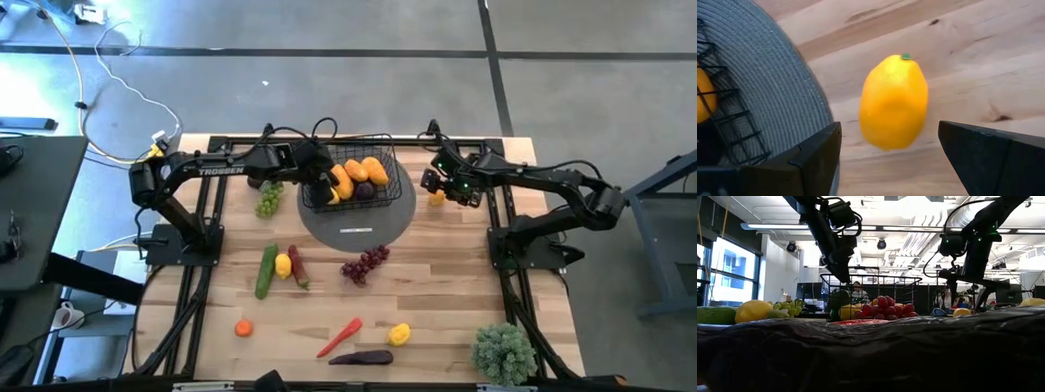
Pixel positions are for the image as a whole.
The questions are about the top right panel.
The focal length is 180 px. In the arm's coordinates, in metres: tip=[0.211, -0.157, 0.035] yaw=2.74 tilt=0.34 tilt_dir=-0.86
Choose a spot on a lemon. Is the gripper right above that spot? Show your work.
Lemon: pixel (894, 100)
Going straight down, the gripper lands at: (892, 127)
Error right in the picture ≈ 0.002 m
Error up in the picture ≈ 0.017 m
Picture right, in the arm's axes = (cos(yaw), sin(yaw)) = (cos(2.74), sin(2.74)) = (-0.920, 0.391)
Picture up, in the arm's axes = (-sin(yaw), cos(yaw)) = (-0.391, -0.920)
Move = error right * picture right + error up * picture up = 0.002 * (-0.920, 0.391) + 0.017 * (-0.391, -0.920) = (-0.008, -0.015) m
Goal = tip + move = (0.211, -0.157) + (-0.008, -0.015) = (0.203, -0.172) m
Distance to move = sqrt((-0.008)^2 + (-0.015)^2) = 0.017 m
Lined up (within 0.02 m)? 0.017 < 0.02, so yes
